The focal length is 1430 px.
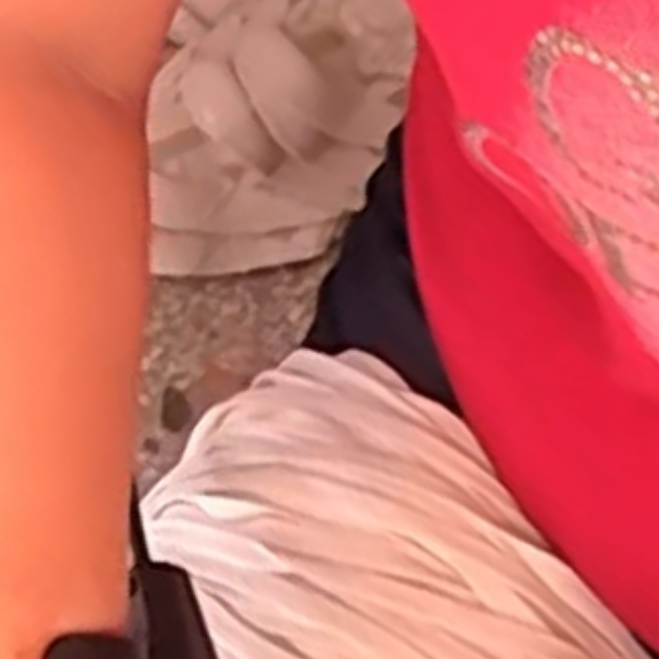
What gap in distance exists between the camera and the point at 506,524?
408 mm

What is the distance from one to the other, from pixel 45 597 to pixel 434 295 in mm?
179

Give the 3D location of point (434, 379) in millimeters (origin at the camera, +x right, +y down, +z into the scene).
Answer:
(31, 15, 433)

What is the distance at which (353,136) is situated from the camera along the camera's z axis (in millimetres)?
947

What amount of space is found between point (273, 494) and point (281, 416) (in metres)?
0.030

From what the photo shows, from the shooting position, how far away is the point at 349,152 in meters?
0.952

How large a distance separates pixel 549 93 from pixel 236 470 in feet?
0.743

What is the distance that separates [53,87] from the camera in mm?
290

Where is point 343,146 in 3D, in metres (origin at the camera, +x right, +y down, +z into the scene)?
(0.009, -0.122, 0.946)

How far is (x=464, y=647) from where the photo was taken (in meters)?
0.386

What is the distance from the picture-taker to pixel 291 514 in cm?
40.4

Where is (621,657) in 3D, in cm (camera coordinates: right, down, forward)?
(8.1, 9.1, 40.6)

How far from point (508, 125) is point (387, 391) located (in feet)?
0.666

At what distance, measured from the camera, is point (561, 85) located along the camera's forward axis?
21.0 cm

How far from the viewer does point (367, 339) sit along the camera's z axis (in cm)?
44.8

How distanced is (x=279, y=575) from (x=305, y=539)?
1.2 cm

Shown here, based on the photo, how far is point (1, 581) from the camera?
10.96 inches
